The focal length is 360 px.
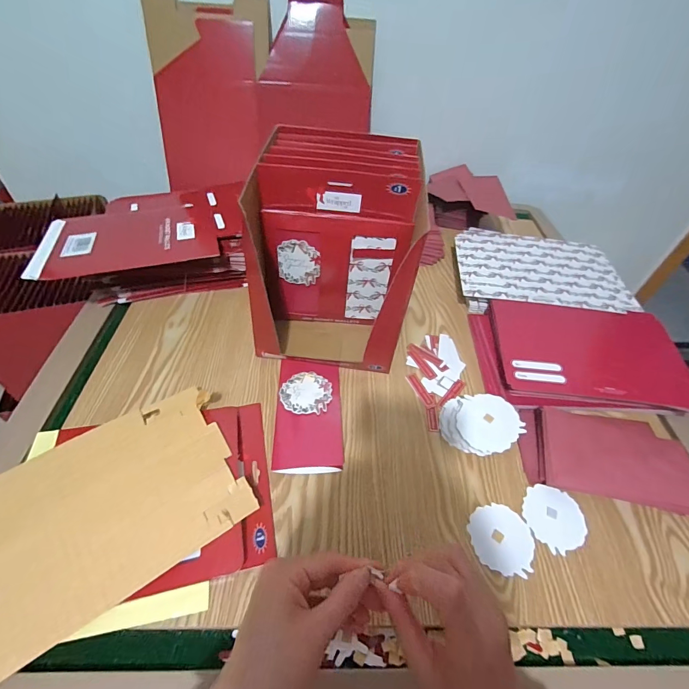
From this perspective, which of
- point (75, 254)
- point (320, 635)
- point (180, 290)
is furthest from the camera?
point (180, 290)

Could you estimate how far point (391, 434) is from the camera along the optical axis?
0.464 meters

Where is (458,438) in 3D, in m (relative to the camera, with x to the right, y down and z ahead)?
(0.140, 0.115, 0.448)

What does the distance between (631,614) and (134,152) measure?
1146 mm

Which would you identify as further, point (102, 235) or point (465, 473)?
point (102, 235)

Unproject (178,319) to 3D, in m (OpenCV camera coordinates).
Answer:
(-0.257, -0.038, 0.561)

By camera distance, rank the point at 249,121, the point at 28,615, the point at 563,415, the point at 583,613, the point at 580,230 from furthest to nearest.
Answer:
the point at 580,230, the point at 249,121, the point at 563,415, the point at 583,613, the point at 28,615

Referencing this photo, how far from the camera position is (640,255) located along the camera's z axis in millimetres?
1035

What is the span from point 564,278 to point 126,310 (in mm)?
713

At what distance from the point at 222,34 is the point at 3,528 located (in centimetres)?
76.4

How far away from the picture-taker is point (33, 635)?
0.983 feet

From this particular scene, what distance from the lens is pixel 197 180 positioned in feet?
2.392

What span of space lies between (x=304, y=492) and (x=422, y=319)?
330mm

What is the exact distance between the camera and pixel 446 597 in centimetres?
19.7

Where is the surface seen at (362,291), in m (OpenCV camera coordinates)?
(0.026, -0.077, 0.526)

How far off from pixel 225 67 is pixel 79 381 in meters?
0.582

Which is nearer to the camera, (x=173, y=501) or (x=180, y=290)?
(x=173, y=501)

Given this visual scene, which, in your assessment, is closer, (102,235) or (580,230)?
(102,235)

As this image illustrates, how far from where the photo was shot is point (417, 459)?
44.4 centimetres

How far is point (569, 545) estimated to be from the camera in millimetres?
388

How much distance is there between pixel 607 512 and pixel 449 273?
1.400 ft

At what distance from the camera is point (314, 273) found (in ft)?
1.648

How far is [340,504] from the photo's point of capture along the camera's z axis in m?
0.405
